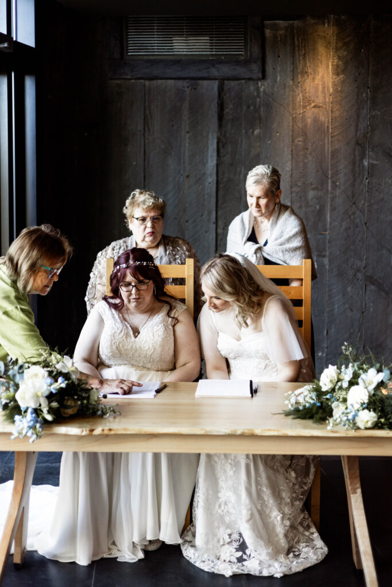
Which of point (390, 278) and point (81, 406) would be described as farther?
point (390, 278)

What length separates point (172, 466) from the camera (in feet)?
8.14

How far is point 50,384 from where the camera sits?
6.07 feet

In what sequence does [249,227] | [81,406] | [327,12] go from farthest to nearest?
1. [327,12]
2. [249,227]
3. [81,406]

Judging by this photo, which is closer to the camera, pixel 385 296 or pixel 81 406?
pixel 81 406

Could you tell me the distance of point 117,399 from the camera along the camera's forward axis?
7.13 feet

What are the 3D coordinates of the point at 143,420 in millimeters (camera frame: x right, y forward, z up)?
(-167, 1913, -401)

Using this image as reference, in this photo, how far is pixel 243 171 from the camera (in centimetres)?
480

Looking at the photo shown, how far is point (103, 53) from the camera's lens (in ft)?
15.4

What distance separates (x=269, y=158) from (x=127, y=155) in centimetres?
113

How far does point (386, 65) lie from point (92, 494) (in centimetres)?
391

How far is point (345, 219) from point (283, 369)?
251 centimetres

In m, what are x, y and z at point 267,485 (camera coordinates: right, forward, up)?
(0.28, 2.35, -0.75)

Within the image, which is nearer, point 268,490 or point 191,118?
point 268,490

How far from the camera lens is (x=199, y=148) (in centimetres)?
479

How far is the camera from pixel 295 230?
3.51 metres

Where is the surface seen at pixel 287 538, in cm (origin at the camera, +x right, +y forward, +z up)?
(36, 238, -96)

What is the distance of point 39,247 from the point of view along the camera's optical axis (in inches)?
89.8

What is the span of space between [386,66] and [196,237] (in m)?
1.97

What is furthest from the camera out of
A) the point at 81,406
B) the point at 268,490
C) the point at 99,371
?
the point at 99,371

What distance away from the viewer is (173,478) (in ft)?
8.14

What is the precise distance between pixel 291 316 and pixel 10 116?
2.49m

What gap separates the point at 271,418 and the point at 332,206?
3.16m
